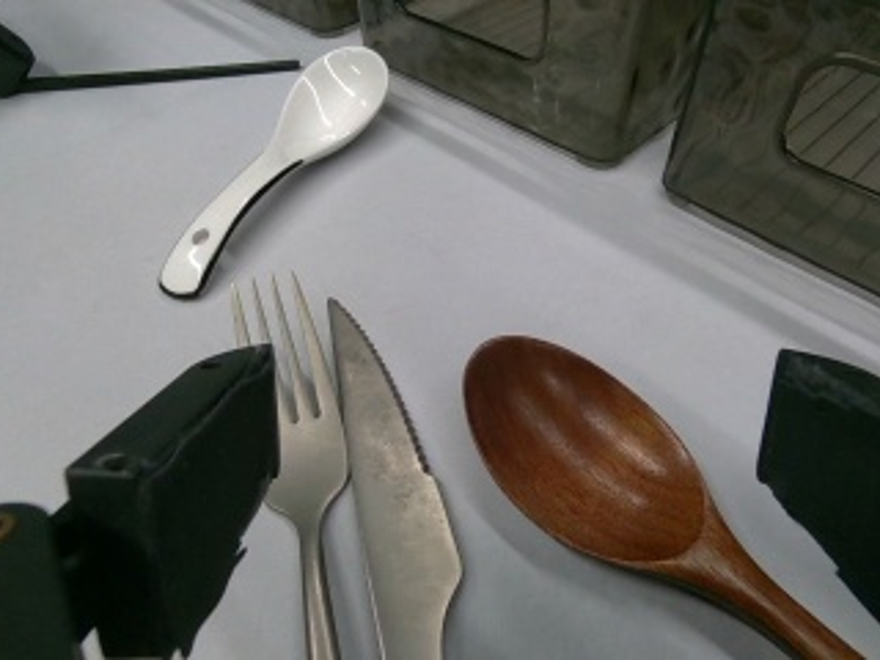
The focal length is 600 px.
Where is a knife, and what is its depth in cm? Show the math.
Position in the image: (413, 556)
Edges: (354, 485), (427, 472)
Apparent span = √((427 − 354)² + (485 − 472)²) = 74 px
Real span ≈ 1.8 cm
Distance from the camera = focal length × real span / apparent span = 600 × 1.8 / 74 = 14.6 cm
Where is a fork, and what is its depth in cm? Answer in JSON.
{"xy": [312, 479], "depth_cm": 14.7}
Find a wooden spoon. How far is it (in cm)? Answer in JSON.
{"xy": [589, 463], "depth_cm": 13.7}
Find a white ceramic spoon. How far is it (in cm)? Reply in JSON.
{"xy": [336, 100], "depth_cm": 24.2}
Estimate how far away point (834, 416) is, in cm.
7.9
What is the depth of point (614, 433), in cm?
14.0
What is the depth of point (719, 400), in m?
0.16
